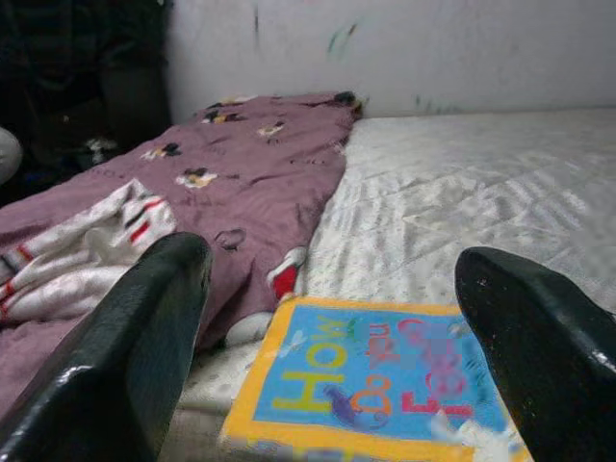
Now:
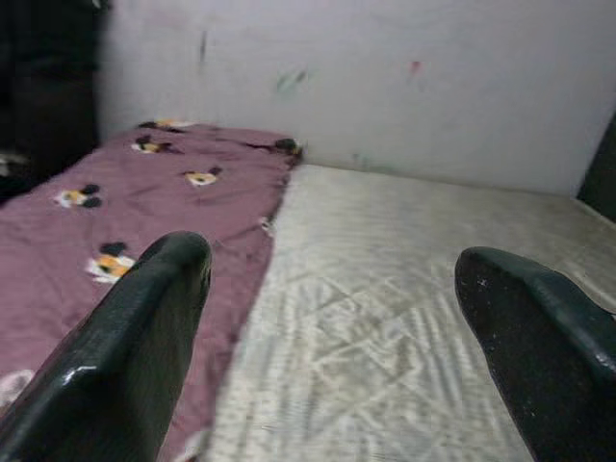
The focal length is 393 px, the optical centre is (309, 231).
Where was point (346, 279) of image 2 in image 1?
[427, 171]
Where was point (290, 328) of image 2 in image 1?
[375, 202]
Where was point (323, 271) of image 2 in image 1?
[401, 169]
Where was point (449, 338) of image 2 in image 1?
[555, 193]
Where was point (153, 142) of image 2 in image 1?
[221, 115]
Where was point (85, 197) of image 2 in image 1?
[166, 152]
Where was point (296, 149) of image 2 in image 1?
[356, 103]
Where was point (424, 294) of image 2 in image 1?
[518, 172]
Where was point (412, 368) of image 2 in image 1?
[517, 213]
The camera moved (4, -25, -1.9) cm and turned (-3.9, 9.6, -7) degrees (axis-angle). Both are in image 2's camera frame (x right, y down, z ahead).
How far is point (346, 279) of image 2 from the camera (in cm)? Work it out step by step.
In image 1: (427, 171)
Lens distortion: small
Corrected for the turn = (427, 171) rotated by (3.9, -9.6, 7) degrees = (367, 157)
Disparity in y = 157 − 279 = -122 px
Pixels from centre = 157 − 231 = -74 px
Depth = (focal length × move down − pixels from centre × move ahead) ÷ disparity = (393 × (-25) − (-74) × (-1.9)) ÷ (-122) = (-9825 − 140.6) ÷ (-122) = -9965.6 ÷ (-122) = 81.7 cm
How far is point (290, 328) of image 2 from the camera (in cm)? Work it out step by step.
In image 1: (375, 202)
Lens distortion: small
Corrected for the turn = (375, 202) rotated by (3.9, -9.6, 7) degrees = (314, 180)
Disparity in y = 180 − 328 = -148 px
Pixels from centre = 180 − 231 = -51 px
Depth = (focal length × move down − pixels from centre × move ahead) ÷ disparity = (393 × (-25) − (-51) × (-1.9)) ÷ (-148) = (-9825 − 96.9) ÷ (-148) = -9921.9 ÷ (-148) = 67.0 cm
